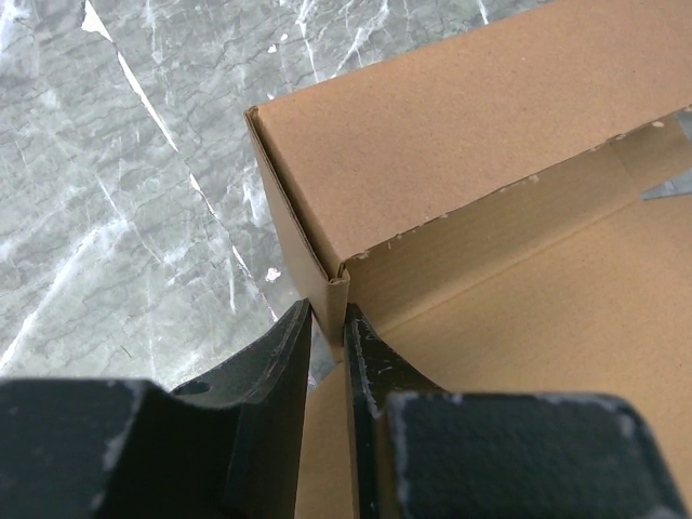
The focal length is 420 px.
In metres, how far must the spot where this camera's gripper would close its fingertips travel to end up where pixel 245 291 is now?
0.049

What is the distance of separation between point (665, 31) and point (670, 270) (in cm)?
12.7

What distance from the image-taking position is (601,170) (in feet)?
0.713

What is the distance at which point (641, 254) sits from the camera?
0.204 metres

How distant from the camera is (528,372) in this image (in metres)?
0.182

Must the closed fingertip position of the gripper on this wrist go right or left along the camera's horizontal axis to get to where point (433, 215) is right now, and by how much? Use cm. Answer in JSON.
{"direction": "right", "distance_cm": 2.5}

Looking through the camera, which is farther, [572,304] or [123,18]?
[123,18]

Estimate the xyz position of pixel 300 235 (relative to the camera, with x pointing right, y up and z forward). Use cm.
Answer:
(-1.1, 0.6, 10.0)

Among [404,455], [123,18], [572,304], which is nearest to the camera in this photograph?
[404,455]

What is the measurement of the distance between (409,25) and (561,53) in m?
0.144

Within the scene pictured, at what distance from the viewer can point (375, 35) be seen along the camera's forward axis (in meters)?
0.230

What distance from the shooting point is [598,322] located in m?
0.192

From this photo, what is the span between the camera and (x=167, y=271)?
7.09 inches

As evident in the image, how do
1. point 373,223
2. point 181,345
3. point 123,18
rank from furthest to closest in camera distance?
point 123,18 > point 181,345 > point 373,223

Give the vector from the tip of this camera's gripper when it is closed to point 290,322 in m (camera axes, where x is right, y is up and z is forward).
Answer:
(-0.009, 0.001, -0.029)

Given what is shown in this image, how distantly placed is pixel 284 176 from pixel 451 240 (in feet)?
0.377

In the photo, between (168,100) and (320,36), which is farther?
(320,36)

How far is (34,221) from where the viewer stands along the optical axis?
0.590ft

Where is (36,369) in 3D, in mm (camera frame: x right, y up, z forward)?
(-120, -42, 163)

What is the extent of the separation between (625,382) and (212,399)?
0.623ft

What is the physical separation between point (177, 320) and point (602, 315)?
0.619 ft

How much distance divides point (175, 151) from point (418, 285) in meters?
0.128

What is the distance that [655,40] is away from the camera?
118 mm

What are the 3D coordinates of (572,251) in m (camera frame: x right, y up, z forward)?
(0.109, 0.005, 0.201)

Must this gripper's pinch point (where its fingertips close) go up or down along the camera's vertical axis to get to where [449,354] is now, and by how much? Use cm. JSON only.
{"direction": "down", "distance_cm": 2.2}

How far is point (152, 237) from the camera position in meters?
0.184

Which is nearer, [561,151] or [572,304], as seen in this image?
[561,151]
